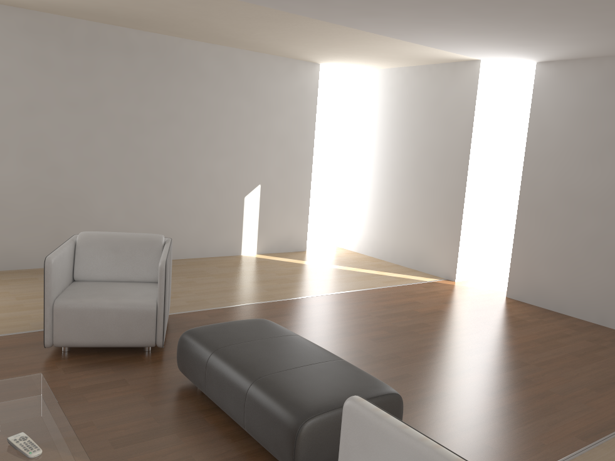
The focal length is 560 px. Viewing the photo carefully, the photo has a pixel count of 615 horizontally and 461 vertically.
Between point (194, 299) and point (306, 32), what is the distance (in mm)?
2825

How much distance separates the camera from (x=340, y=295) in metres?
5.67

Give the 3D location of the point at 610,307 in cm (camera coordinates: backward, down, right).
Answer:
(-521, 73, 285)

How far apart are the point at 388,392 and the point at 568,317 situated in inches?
140

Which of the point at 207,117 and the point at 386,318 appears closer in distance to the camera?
the point at 386,318

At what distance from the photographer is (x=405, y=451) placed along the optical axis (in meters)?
1.66

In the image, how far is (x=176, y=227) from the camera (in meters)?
6.71

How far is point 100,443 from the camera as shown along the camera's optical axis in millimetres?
2679

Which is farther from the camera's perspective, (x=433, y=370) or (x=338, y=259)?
(x=338, y=259)

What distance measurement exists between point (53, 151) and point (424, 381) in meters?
4.39

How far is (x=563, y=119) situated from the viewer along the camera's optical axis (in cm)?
553

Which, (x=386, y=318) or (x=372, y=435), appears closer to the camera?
(x=372, y=435)

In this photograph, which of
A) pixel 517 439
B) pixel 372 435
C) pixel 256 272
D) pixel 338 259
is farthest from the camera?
pixel 338 259

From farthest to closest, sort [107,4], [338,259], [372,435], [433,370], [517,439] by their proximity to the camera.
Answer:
[338,259]
[107,4]
[433,370]
[517,439]
[372,435]

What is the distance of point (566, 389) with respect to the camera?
3717 millimetres

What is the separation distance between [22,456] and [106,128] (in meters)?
4.61

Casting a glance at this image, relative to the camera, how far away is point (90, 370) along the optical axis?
349 cm

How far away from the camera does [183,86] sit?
21.2 feet

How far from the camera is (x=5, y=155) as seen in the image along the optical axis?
18.1 ft

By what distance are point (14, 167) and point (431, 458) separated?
5.34m

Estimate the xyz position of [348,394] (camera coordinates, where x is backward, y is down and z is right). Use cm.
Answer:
(-263, 77, 19)

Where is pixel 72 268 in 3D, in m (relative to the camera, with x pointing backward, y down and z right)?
(-4.13, 0.28, -1.74)

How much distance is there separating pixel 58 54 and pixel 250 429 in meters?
4.62
